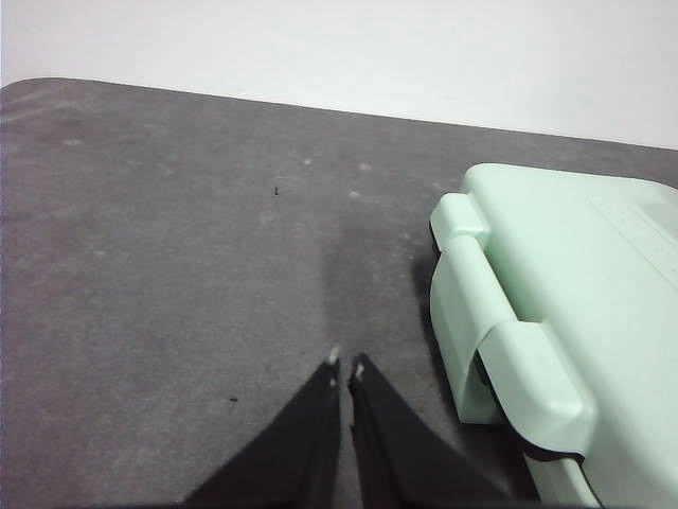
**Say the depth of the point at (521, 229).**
The depth is 264mm.

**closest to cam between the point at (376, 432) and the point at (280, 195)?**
The point at (376, 432), by the look of it.

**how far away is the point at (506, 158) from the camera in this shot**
Close to 615mm.

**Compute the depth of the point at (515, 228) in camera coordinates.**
The point at (515, 228) sits about 266mm away.

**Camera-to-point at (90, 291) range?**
Depth: 305mm.

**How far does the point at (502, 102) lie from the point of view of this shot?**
Looks like 697mm.

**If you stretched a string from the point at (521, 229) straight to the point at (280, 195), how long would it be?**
I get 246mm.

